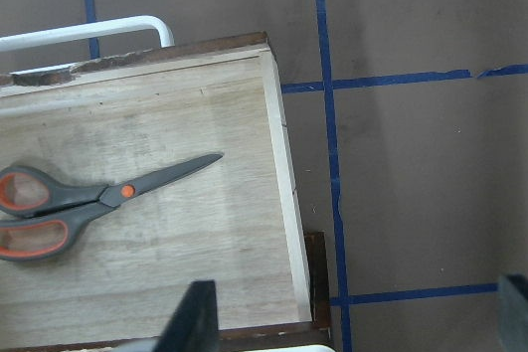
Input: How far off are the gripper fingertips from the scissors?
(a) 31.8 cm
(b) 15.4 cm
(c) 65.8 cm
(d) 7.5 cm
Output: (a)
